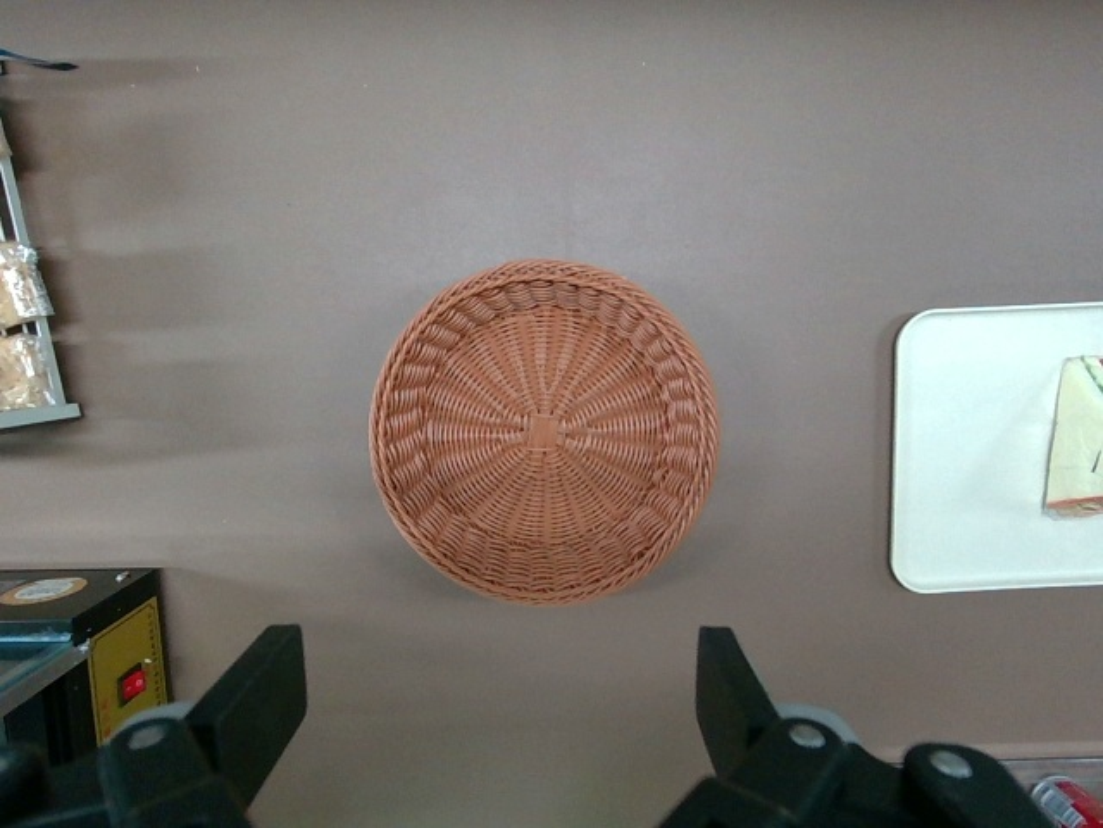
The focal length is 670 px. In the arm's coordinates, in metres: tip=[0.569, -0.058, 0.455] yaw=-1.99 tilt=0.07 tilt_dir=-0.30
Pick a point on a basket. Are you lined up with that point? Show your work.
Basket: at (545, 432)
Spot straight below the gripper: (543, 432)
Offset right in the image ≈ 0.002 m
Offset up in the image ≈ 0.001 m
Image right, in the arm's axes = (cos(yaw), sin(yaw)) = (cos(-1.99), sin(-1.99)) = (-0.407, -0.913)
Image up, in the arm's axes = (-sin(yaw), cos(yaw)) = (0.913, -0.407)
Move = offset right × image right + offset up × image up = 0.002 × (-0.407, -0.913) + 0.001 × (0.913, -0.407) = (0.000, -0.002) m
Target = tip + move = (0.569, -0.058) + (0.000, -0.002) = (0.569, -0.060) m
Length of the move = √(0.000² + (-0.002)²) = 0.002 m
Lined up (within 0.02 m)? 0.002 < 0.02, so yes
